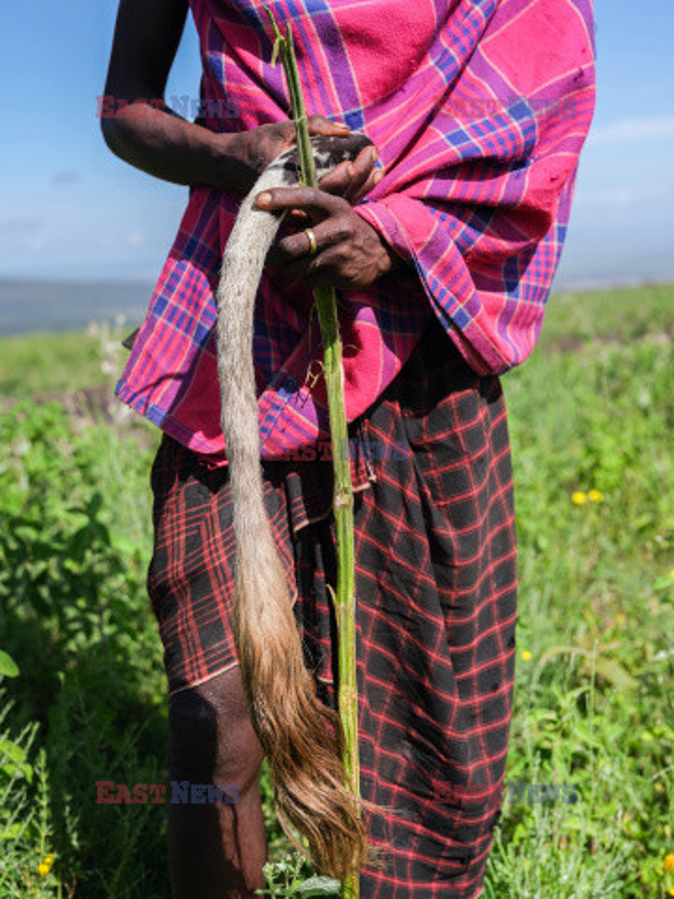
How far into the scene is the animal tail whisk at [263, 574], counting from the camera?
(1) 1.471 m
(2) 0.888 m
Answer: (1) 1.471 m
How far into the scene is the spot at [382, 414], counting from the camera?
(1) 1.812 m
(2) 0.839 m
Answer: (1) 1.812 m
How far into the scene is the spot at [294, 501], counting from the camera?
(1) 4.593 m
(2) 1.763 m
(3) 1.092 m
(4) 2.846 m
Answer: (2) 1.763 m
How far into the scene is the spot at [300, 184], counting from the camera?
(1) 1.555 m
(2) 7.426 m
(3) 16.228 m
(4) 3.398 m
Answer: (1) 1.555 m
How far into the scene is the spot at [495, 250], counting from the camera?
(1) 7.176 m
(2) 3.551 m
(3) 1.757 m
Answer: (3) 1.757 m
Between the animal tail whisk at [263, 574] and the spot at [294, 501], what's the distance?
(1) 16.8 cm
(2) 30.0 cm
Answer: (2) 30.0 cm
